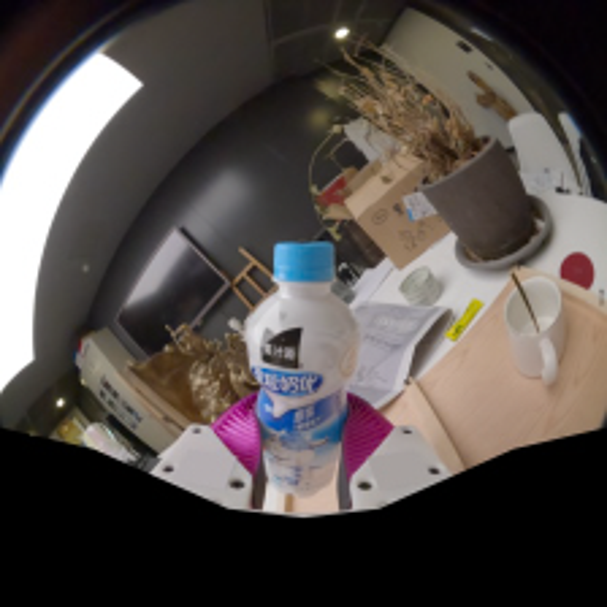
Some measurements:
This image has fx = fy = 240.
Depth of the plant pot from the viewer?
around 0.25 m

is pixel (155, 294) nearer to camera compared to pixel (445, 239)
no

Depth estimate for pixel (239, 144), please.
around 2.11 m

